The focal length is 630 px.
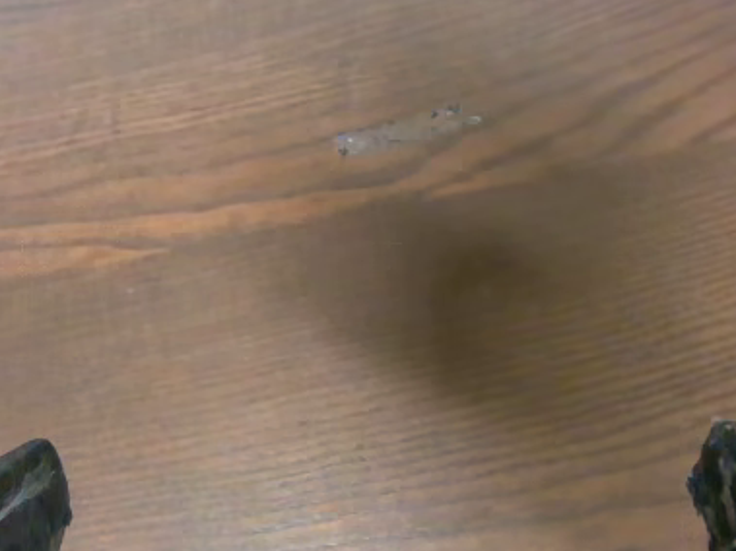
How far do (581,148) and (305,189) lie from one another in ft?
0.491

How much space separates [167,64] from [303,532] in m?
0.282

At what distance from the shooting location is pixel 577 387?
0.290m

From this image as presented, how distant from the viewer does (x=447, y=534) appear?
0.272 m

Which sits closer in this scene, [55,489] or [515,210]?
[55,489]

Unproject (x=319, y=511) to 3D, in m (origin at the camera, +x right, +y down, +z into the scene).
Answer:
(-0.022, 0.105, 0.280)

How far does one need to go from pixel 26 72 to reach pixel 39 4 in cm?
5.7

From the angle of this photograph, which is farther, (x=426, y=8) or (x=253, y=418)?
(x=426, y=8)

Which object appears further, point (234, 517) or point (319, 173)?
point (319, 173)

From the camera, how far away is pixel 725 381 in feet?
0.937

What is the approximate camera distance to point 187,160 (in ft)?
1.170

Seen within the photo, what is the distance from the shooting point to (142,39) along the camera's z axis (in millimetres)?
394

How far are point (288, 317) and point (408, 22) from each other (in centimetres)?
19.7

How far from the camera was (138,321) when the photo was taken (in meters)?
0.322

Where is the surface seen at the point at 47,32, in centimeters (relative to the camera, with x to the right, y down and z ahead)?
(-20.8, -15.9, 40.4)

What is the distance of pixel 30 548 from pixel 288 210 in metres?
0.263

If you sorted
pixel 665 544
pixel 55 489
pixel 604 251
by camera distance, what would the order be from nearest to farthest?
pixel 55 489
pixel 665 544
pixel 604 251

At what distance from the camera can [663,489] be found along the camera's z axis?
0.890 feet

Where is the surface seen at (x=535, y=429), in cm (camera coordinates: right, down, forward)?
(7.5, 7.0, 28.5)

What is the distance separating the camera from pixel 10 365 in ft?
1.047

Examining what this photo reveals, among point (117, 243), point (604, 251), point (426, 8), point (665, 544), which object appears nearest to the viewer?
point (665, 544)

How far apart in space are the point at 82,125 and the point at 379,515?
28.0 cm

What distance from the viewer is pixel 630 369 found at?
0.957ft
